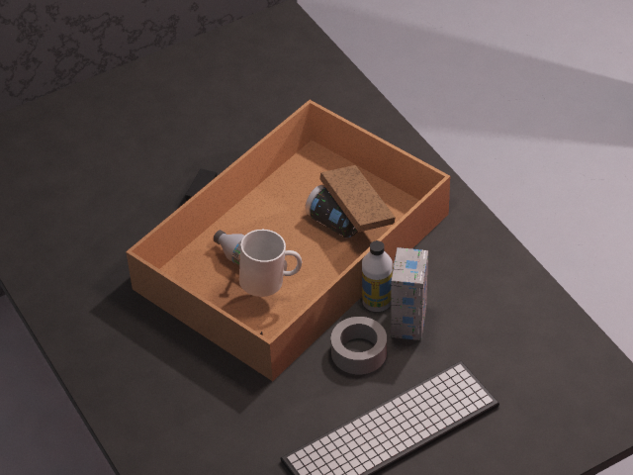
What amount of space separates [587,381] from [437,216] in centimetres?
52.6

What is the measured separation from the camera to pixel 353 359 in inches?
128.08

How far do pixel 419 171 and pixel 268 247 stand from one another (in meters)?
0.410

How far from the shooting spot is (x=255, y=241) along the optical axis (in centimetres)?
335.5

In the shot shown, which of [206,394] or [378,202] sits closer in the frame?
[206,394]

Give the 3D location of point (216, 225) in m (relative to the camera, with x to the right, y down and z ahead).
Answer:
(-0.224, -0.028, 3.580)

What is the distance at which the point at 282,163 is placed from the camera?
12.144 feet

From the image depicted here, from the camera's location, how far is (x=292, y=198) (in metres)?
3.629

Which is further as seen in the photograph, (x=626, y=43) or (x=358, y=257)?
(x=626, y=43)

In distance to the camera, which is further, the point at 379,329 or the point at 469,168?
the point at 469,168

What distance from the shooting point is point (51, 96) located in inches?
153.16

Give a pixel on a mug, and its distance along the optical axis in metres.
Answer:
[264, 262], 3.275 metres

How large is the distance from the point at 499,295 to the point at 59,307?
3.081 feet

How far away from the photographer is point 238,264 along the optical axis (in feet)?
11.360

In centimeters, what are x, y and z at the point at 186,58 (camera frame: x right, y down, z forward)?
(-32.1, -44.1, 397.0)

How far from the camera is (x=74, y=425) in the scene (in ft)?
13.026

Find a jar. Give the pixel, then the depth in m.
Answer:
(328, 212), 3.505 m

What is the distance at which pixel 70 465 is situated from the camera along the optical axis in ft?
12.756

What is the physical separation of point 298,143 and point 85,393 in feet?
2.672
